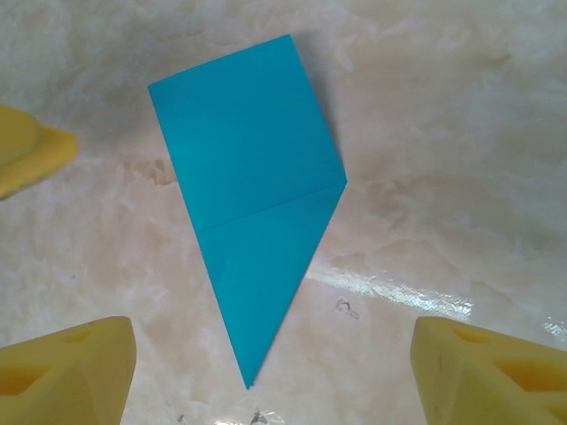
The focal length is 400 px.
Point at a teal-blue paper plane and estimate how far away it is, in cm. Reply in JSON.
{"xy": [257, 163], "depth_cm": 23.3}
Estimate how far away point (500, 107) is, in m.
0.20
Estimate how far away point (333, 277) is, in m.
0.22
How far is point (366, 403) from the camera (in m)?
0.20
